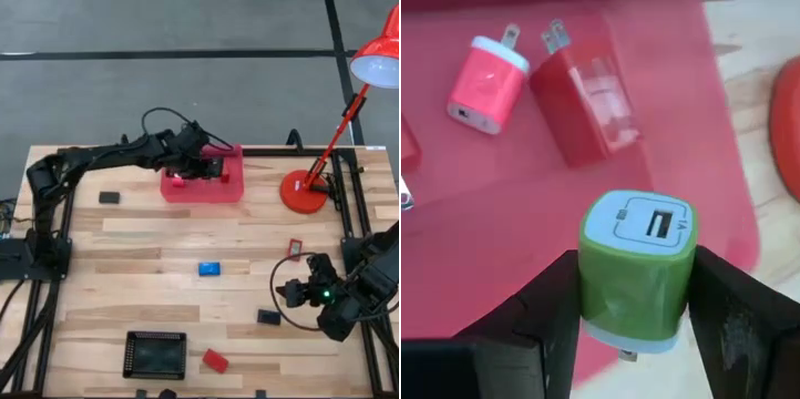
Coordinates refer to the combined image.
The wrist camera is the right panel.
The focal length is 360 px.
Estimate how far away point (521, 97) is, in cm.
20.2
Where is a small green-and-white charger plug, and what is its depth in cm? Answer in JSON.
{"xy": [636, 271], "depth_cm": 8.4}
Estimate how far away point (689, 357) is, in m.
0.262
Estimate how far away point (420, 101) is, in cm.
17.7
